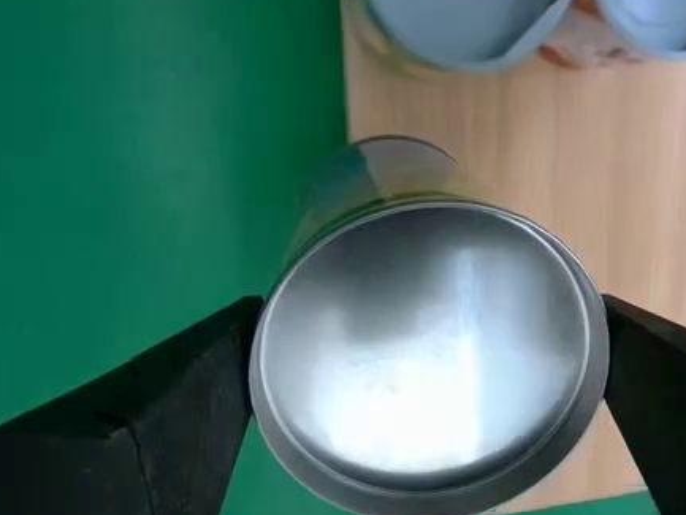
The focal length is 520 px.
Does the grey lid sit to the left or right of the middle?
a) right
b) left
a
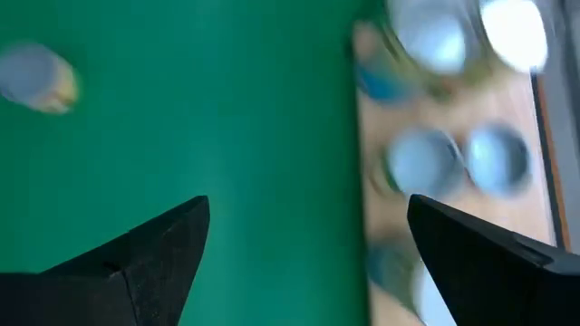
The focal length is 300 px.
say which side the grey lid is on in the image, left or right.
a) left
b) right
a
